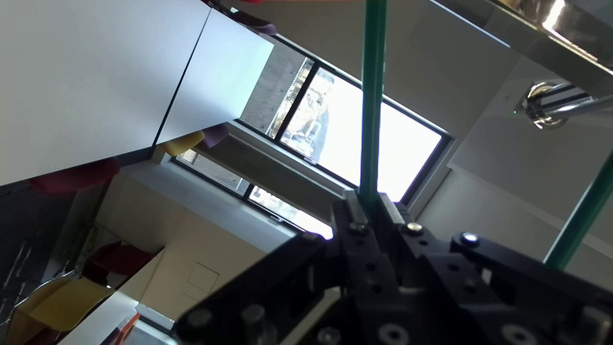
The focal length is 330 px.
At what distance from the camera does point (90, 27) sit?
0.930 m

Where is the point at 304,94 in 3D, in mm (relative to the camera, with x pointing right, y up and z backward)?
(35, 849, -3591)

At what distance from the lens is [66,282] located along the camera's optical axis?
2.267 meters

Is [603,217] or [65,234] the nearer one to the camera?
[603,217]

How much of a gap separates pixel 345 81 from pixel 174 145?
210.7 centimetres

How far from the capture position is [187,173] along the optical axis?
12.522 feet

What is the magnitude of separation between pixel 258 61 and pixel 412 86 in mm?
1542

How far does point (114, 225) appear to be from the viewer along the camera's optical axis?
10.396ft

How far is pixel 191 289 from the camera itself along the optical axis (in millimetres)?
3243

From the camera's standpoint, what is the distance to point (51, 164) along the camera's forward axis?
1.073 meters

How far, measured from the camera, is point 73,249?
3085 millimetres

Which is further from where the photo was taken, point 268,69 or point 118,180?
point 268,69

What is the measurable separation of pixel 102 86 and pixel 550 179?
1.764 meters

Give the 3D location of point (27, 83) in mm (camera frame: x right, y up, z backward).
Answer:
(-700, 226, -837)

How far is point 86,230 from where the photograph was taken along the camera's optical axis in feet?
10.263

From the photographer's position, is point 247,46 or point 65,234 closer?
point 247,46

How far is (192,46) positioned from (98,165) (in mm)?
680

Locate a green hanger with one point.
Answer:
(373, 105)
